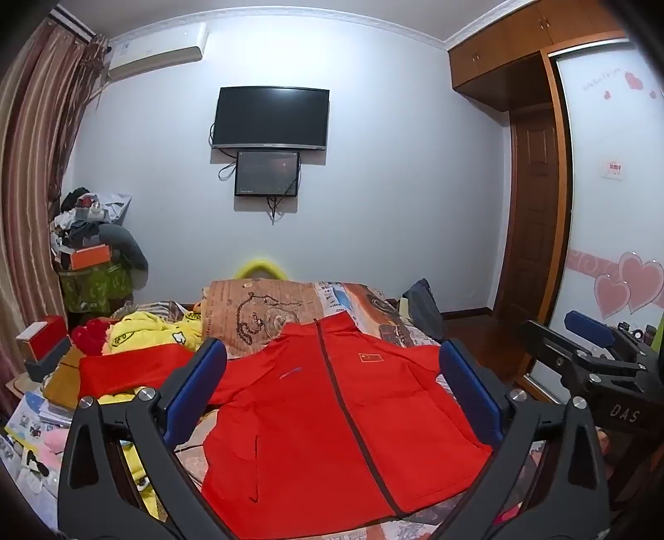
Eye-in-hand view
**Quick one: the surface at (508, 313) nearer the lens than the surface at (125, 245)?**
No

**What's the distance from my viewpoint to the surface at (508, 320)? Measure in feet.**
Close to 6.4 feet.

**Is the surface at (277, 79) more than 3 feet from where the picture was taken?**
Yes

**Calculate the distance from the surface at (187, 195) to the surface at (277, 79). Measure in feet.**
Just about 3.3 feet.

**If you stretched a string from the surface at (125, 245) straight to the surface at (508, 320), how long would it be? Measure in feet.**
Approximately 10.3 feet.

